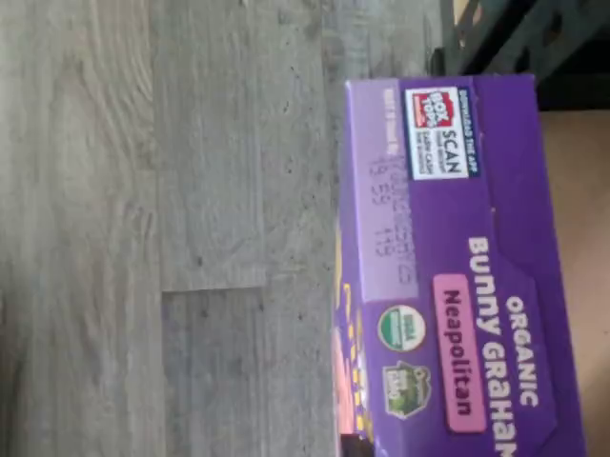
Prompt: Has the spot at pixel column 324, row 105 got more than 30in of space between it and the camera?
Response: nope

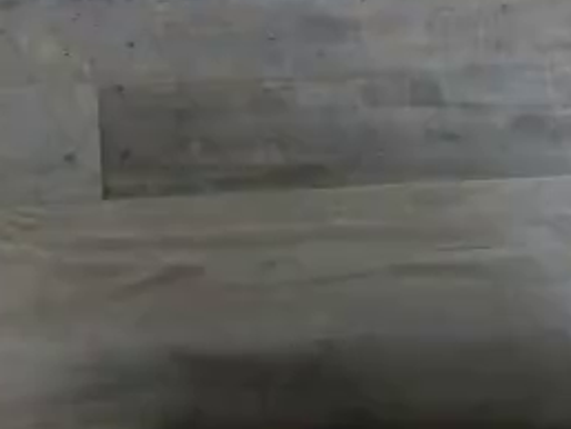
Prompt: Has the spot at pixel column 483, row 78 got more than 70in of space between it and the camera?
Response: nope

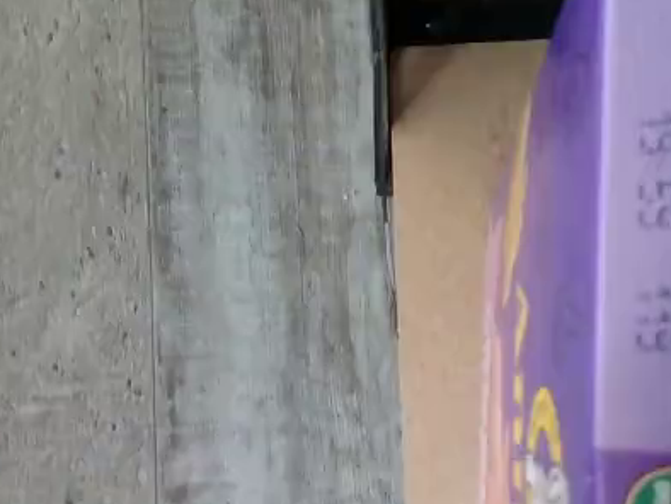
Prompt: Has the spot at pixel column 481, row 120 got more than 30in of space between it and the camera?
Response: nope

